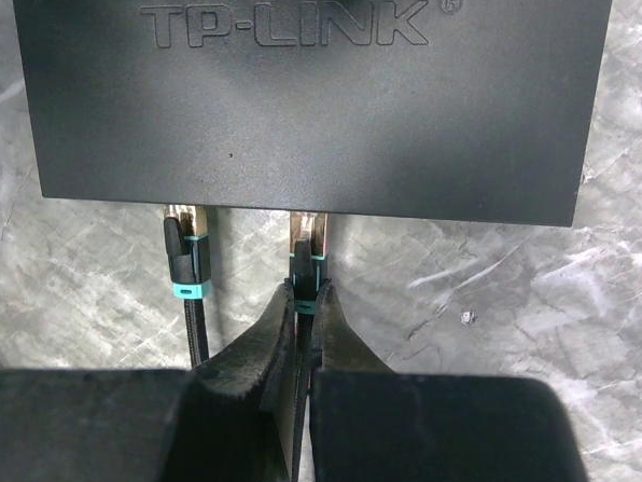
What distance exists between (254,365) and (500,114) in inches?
3.53

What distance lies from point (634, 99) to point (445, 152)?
59 mm

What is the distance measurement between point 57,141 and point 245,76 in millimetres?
64

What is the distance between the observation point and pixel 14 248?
0.572 ft

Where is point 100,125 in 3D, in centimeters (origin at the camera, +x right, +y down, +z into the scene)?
(-6.7, -3.5, 12.8)

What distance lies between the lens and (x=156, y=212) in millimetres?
158

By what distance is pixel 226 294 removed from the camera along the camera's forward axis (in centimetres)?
16.1

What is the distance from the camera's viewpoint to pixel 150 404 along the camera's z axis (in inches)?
1.27

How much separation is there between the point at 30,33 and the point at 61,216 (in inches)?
2.69

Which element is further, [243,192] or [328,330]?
[243,192]

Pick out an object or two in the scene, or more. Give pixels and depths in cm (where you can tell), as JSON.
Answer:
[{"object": "teal band", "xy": [189, 291]}, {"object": "black TP-LINK switch", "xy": [315, 93], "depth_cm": 11.7}]

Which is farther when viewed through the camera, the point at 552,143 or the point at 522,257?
the point at 522,257

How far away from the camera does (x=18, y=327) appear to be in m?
0.185

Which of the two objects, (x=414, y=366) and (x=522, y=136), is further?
(x=414, y=366)

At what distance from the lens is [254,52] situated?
11.7 centimetres

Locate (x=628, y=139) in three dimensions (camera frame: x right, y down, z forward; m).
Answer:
(0.091, -0.030, 0.124)

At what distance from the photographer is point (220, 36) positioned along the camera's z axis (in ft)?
0.382

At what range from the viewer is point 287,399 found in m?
0.042
